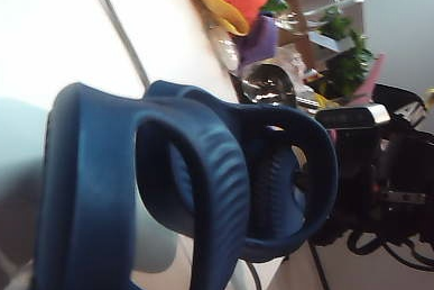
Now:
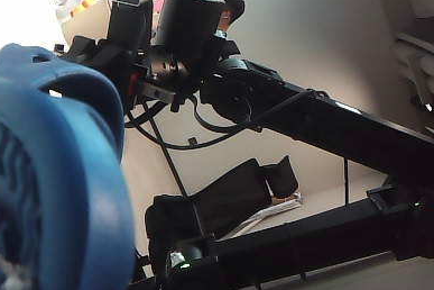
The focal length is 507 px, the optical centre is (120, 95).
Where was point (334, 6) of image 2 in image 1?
out of view
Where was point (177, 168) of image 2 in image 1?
out of view
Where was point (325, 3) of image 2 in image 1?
out of view
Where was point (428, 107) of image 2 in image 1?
out of view
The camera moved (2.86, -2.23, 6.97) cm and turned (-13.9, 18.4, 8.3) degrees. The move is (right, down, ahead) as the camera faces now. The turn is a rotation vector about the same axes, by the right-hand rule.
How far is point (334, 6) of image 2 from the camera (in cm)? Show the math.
In image 1: out of view, so can't triangulate
Depth by eye ≈ 404.6 cm
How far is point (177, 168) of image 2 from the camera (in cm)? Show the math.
In image 1: out of view, so can't triangulate
Depth by eye ≈ 429.2 cm
